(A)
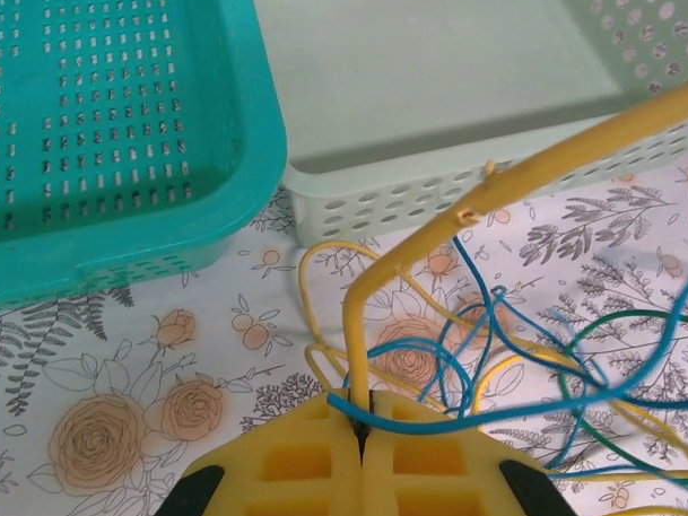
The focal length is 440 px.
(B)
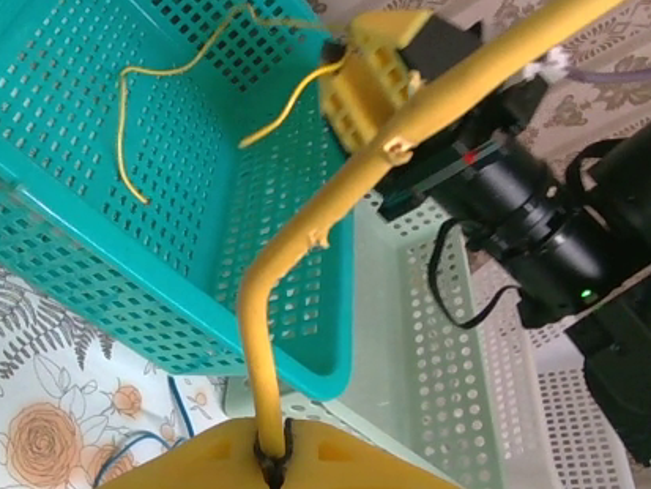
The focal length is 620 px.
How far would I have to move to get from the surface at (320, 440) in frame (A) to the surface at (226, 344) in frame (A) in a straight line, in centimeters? 15.3
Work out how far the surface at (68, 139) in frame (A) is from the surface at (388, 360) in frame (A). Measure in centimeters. 21.6
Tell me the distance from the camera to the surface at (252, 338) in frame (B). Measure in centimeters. 7.6
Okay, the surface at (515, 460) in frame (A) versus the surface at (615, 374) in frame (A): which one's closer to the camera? surface at (515, 460) in frame (A)
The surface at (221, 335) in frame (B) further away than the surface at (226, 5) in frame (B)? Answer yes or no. no
